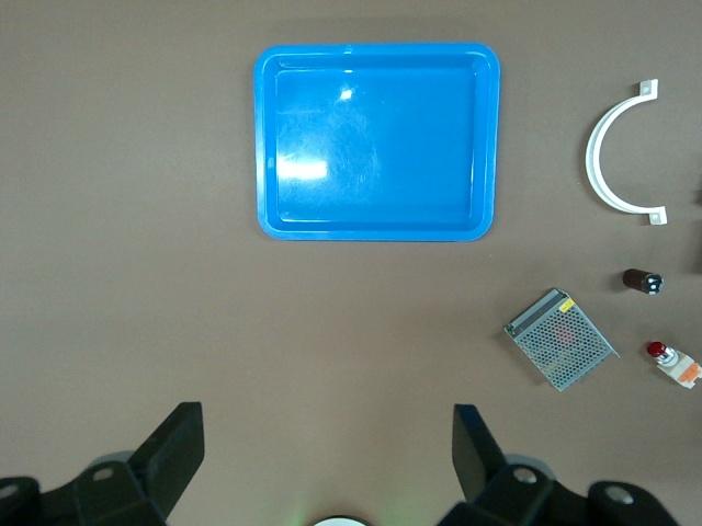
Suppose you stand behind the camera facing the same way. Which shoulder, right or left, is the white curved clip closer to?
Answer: Right.
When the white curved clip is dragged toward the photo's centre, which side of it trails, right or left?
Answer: Right.
